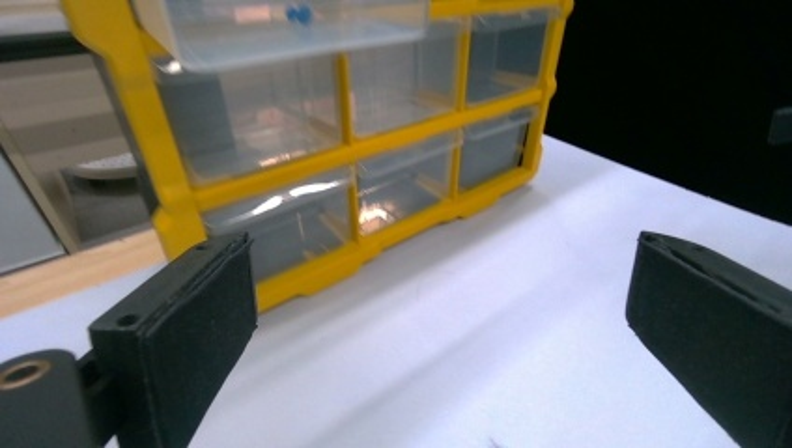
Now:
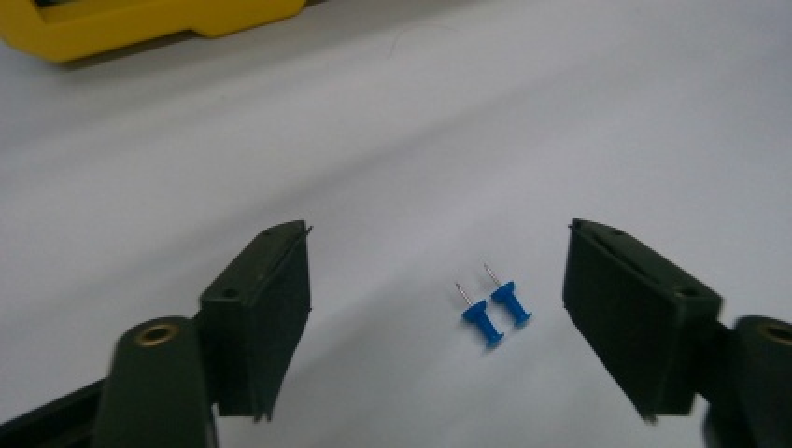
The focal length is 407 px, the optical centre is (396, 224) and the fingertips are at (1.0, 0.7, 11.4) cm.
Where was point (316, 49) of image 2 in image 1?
[372, 297]
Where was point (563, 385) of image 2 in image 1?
out of view
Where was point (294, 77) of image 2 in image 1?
[362, 318]
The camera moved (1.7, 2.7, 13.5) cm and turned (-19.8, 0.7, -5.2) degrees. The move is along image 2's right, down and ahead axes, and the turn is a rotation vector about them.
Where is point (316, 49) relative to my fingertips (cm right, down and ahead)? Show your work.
Match in image 1: (372, 297)
Lens distortion: small
Without the rotation = (372, 297) rotated by (19.8, -0.7, 5.2) degrees = (367, 152)
Parallax in y = 152 - 49 = 103 px
Pixels from centre = 152 - 224 = -72 px
Depth = (focal length * move down - pixels from centre * move ahead) / parallax = (407 * 2.7 - (-72) * 13.5) / 103 = (1098.9 - (-972)) / 103 = 2070.9 / 103 = 20.1 cm
Right of the camera = (x - centre x) * depth / focal length = (316 - 396) * 20.1 / 407 = -4.0 cm
Down from the camera = (y - centre y) * depth / focal length = (49 - 224) * 20.1 / 407 = -8.6 cm
Offset = (right, down, depth) - fingertips = (-4.0, -8.6, 20.1) - (1.0, 0.7, 11.4) = (-5.0, -9.3, 8.7) cm
Between the fingers? no
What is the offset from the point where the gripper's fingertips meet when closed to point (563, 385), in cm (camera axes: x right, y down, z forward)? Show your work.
Match in image 1: out of view, so can't triangulate
Depth by eye ~ 12.2 cm
Right of the camera = (x - centre x) * depth / focal length = (563 - 396) * 12.2 / 407 = 5.0 cm
Down from the camera = (y - centre y) * depth / focal length = (385 - 224) * 12.2 / 407 = 4.8 cm
Offset = (right, down, depth) - fingertips = (5.0, 4.8, 12.2) - (1.0, 0.7, 11.4) = (4.0, 4.1, 0.8) cm
Between the fingers? no
